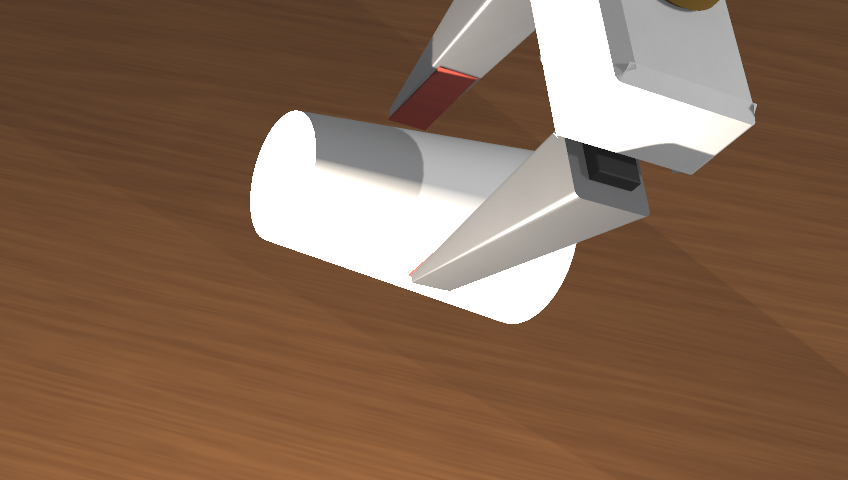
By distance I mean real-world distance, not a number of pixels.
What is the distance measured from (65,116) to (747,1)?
57.7 centimetres

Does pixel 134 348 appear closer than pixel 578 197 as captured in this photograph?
No

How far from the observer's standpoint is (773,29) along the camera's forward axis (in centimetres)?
143.6

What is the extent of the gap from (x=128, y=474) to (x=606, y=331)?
0.33 m

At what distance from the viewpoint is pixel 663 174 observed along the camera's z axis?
1292mm

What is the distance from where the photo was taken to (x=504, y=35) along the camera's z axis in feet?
2.15

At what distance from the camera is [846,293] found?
3.895 feet

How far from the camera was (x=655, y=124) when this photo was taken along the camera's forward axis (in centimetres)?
55.7

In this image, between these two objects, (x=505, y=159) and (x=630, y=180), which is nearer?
(x=630, y=180)

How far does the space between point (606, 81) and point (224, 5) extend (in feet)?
3.23

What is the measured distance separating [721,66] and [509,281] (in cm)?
15.0

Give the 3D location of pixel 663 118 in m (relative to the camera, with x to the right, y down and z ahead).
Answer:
(0.077, -0.039, 0.555)

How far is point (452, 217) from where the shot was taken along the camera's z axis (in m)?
0.66

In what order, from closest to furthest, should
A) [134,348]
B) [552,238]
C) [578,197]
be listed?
1. [578,197]
2. [552,238]
3. [134,348]

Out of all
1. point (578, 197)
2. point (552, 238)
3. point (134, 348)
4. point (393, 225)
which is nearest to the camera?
point (578, 197)

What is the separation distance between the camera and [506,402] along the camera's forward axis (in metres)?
1.11

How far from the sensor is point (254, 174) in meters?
0.67

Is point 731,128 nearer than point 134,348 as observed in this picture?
Yes

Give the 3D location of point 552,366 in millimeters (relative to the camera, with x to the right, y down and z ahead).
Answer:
(85, 83, 1140)

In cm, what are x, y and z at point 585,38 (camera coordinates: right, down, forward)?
(5.2, -6.4, 55.3)

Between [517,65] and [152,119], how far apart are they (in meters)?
0.30

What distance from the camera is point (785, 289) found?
46.91 inches
